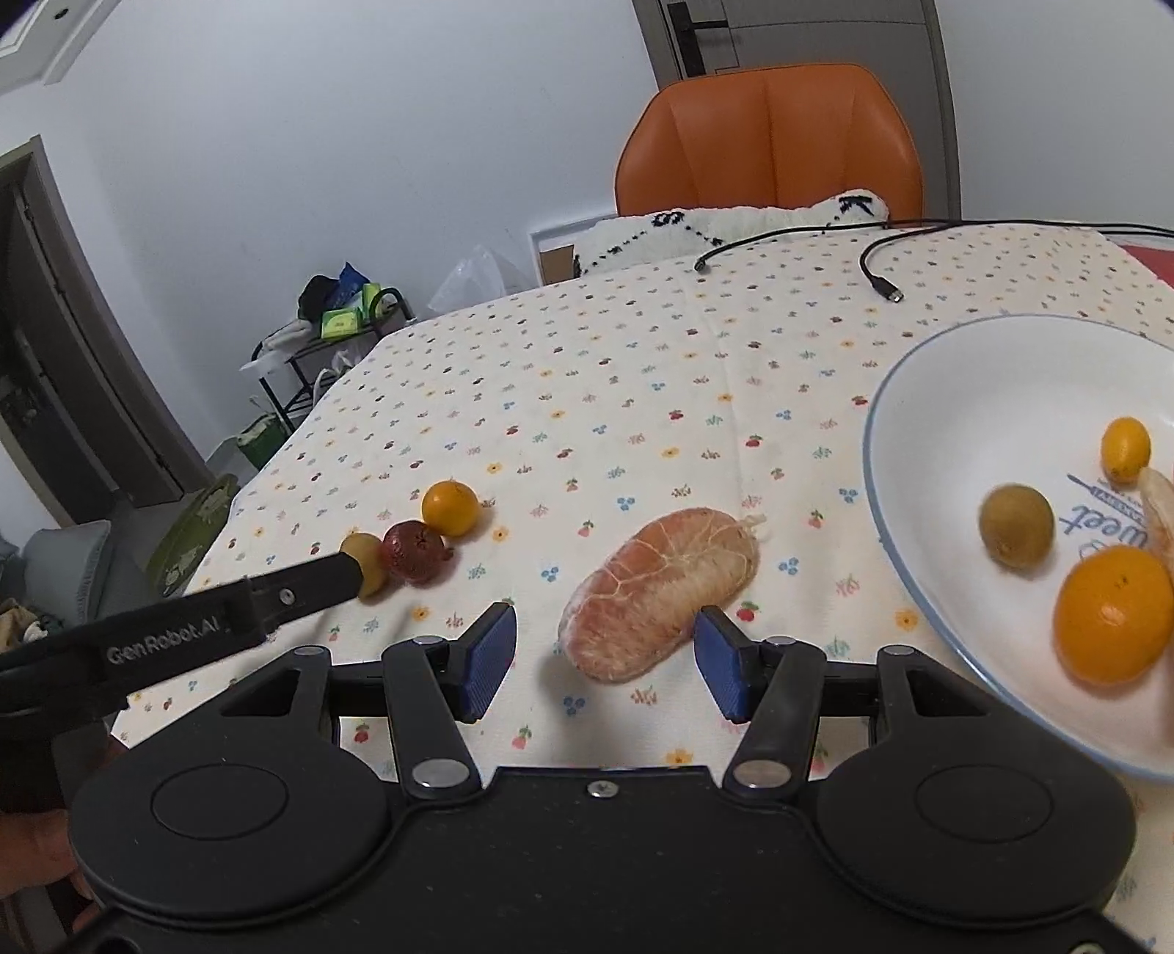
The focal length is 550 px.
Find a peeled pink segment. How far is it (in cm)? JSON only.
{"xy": [633, 610], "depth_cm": 16.5}
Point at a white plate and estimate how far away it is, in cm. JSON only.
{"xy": [1012, 398], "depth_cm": 18.0}
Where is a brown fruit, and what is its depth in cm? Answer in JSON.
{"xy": [1017, 521], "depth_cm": 13.2}
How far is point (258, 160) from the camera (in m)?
1.402
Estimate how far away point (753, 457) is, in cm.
22.4
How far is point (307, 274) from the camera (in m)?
1.716
